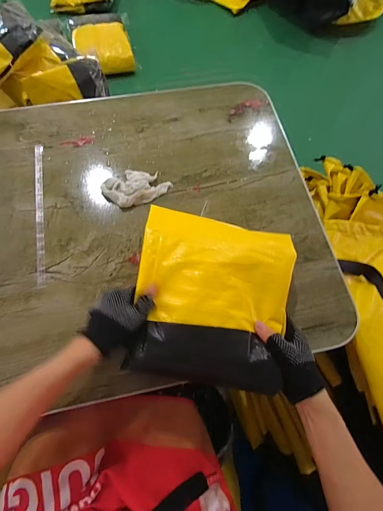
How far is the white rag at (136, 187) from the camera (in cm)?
55.6
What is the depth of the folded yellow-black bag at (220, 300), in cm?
43.6
